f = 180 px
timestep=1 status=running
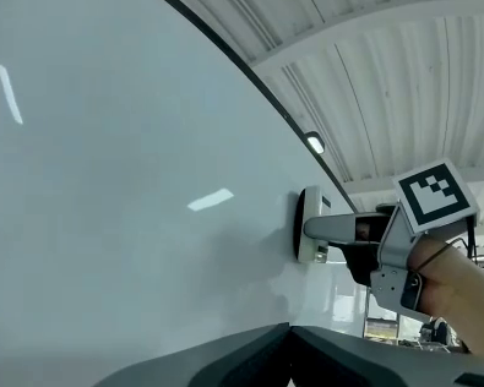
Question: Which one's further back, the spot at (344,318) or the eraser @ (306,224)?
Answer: The spot at (344,318).

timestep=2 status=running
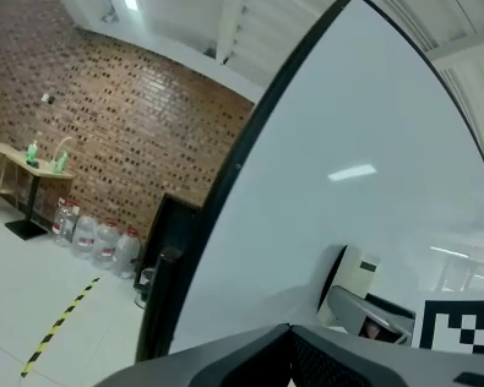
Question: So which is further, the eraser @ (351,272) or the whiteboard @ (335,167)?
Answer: The whiteboard.

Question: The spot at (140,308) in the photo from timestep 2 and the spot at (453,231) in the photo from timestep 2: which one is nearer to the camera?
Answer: The spot at (453,231) in the photo from timestep 2.

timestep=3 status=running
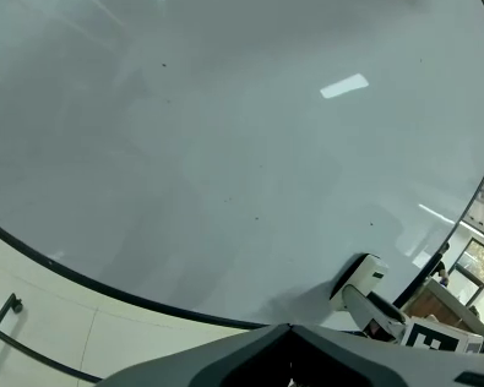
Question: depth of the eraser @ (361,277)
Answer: Roughly 22.4 centimetres.

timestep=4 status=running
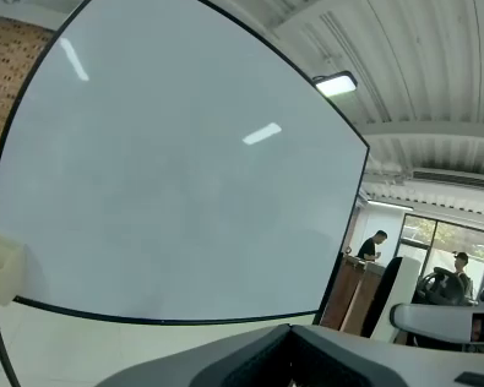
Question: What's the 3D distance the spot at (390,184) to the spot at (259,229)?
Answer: Roughly 378.8 centimetres.

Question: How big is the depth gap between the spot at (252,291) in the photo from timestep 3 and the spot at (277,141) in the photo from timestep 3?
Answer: Roughly 6.4 centimetres.

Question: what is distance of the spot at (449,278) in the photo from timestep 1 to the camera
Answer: Roughly 8.2 centimetres.

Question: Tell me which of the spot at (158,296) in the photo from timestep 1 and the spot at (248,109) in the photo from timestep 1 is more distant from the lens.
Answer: The spot at (248,109) in the photo from timestep 1.

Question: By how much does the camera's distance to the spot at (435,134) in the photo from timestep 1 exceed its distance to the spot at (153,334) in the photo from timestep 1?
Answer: Roughly 101.4 centimetres.

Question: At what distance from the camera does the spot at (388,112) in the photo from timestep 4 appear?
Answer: Roughly 186.8 centimetres.

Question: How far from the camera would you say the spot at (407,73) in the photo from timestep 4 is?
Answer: Roughly 125.0 centimetres.

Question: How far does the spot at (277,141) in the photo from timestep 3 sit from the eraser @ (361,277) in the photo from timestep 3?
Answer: Roughly 23.5 centimetres.

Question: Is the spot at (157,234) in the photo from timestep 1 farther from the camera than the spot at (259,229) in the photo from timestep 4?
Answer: No.

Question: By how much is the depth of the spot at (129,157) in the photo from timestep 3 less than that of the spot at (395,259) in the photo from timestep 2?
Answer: 5.2 centimetres.

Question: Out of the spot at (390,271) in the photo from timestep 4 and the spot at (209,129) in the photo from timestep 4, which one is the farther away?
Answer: The spot at (209,129) in the photo from timestep 4.

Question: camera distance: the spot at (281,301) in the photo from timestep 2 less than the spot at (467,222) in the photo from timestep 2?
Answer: Yes.

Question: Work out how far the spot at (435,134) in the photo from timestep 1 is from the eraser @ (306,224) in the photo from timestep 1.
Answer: Roughly 200.8 centimetres.

